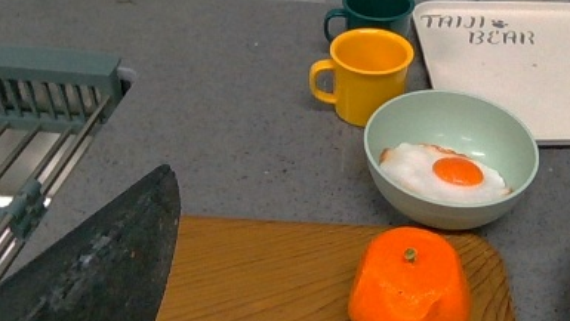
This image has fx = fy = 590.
forward reach from the fingertips to the orange at pixel <407, 303>:
142 millimeters
